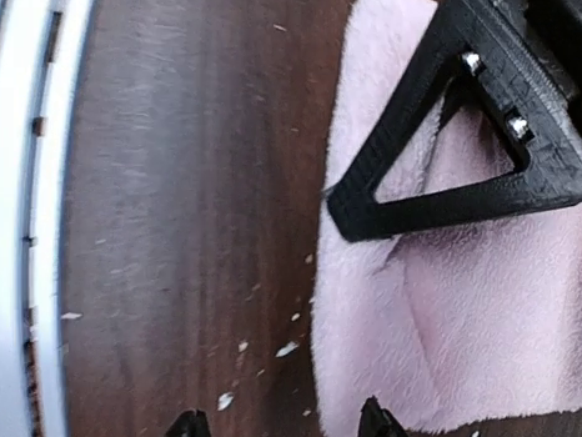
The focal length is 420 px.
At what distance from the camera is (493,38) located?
0.296ft

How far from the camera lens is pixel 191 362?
153 millimetres

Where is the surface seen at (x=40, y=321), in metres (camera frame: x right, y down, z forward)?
(-0.100, 0.042, 0.146)

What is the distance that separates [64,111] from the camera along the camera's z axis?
14.2 centimetres

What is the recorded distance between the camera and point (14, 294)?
0.144m

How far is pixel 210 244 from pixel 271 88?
61 mm

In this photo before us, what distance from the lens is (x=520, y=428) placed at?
0.170 meters

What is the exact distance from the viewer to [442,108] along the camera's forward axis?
12.5cm

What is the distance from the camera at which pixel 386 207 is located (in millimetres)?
121

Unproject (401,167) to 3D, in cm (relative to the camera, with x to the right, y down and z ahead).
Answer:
(3.4, -1.6, 12.8)

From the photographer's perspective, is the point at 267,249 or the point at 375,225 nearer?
the point at 375,225

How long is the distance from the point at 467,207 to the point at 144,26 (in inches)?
5.12

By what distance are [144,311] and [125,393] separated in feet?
0.122

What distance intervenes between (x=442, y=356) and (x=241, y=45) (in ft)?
0.466

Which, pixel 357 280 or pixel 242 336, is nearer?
pixel 357 280

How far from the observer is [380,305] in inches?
5.40

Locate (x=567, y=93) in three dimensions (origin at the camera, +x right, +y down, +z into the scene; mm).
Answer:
(66, -29, 82)

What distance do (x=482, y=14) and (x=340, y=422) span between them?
0.138 metres

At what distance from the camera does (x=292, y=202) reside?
153 mm
